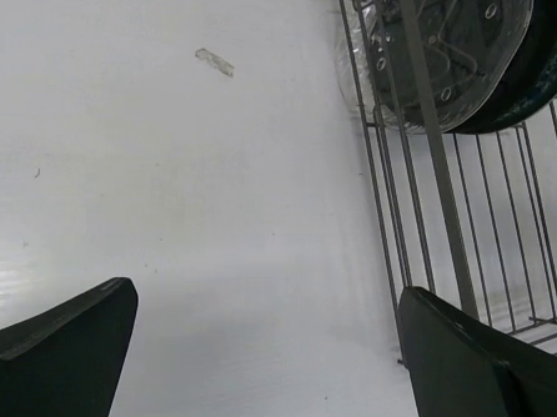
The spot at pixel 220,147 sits 14 inches from the camera.
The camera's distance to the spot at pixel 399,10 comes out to 16 inches.
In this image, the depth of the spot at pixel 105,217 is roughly 12 inches.
